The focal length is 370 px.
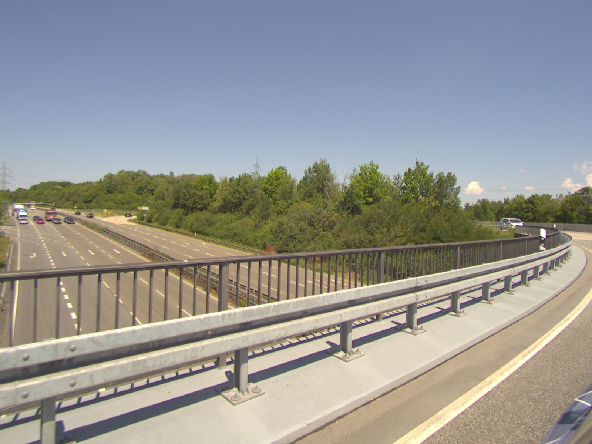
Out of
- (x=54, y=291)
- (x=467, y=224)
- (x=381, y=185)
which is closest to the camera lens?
(x=54, y=291)

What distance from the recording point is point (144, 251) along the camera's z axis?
179 ft

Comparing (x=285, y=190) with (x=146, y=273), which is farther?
(x=285, y=190)

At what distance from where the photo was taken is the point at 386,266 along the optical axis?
501 cm

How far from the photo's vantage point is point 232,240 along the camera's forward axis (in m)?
78.5

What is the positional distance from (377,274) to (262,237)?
2835cm

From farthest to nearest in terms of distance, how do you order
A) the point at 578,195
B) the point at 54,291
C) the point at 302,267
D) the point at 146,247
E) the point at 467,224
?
the point at 578,195 > the point at 146,247 > the point at 302,267 > the point at 467,224 > the point at 54,291

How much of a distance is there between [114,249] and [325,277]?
35.7m

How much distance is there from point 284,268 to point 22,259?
34.4 metres

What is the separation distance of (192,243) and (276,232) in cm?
1806

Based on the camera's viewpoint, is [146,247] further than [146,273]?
Yes

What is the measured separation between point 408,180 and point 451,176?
10.0 m

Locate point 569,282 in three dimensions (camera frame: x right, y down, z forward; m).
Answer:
(6.54, 1.40, 8.88)

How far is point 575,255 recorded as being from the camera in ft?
51.7

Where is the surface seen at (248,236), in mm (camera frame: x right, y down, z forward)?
(-9448, 2796, 73469)

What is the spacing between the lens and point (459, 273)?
17.9ft

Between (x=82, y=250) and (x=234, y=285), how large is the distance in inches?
1478

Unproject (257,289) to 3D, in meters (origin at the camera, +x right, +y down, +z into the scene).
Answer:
(-3.86, 6.56, 37.18)

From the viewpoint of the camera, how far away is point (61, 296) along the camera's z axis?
3115 cm

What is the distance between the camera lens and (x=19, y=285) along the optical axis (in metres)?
34.6

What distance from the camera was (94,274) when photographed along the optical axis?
132 feet

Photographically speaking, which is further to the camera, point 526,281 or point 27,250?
point 27,250

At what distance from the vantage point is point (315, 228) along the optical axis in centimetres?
6080
